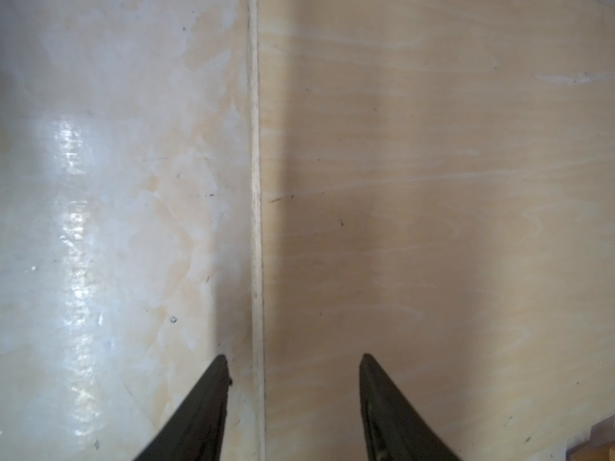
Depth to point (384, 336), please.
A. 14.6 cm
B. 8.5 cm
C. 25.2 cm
A.

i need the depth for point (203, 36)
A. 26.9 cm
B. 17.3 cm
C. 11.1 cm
C.

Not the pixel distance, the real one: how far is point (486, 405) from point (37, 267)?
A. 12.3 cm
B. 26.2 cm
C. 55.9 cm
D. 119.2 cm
B.

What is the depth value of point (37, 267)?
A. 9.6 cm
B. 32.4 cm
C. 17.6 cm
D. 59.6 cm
A.

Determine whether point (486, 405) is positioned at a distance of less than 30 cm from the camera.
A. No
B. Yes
B.

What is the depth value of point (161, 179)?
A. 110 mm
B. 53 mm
A.

